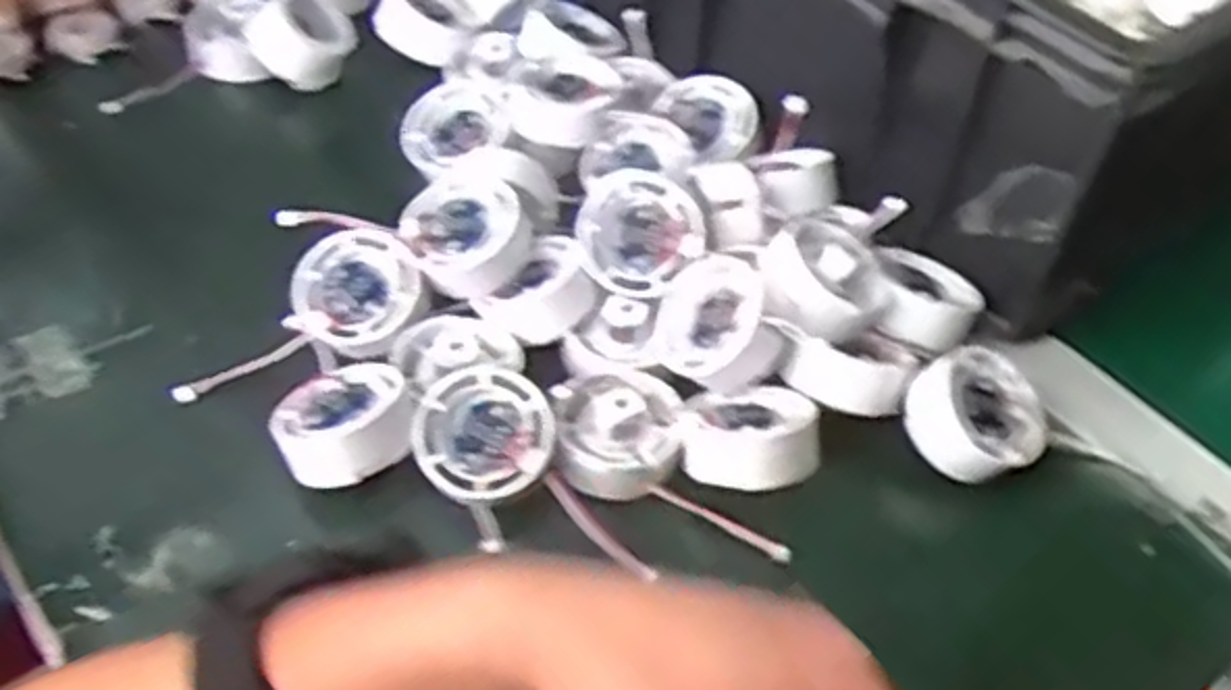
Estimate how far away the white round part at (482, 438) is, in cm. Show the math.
Edge pixels: (410, 434), (556, 434)
Physical span ≈ 6.0 cm
Apparent span = 556 − 410 = 146 px
Focal length ≈ 1210 px
Depth = focal length × physical span / apparent span = 1210 × 6.0 / 146 = 49.7 cm
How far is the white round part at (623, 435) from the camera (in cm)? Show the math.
Edge pixels: (557, 437), (679, 437)
Physical span ≈ 5.3 cm
Apparent span = 679 − 557 = 122 px
Depth = focal length × physical span / apparent span = 1210 × 5.3 / 122 = 52.6 cm
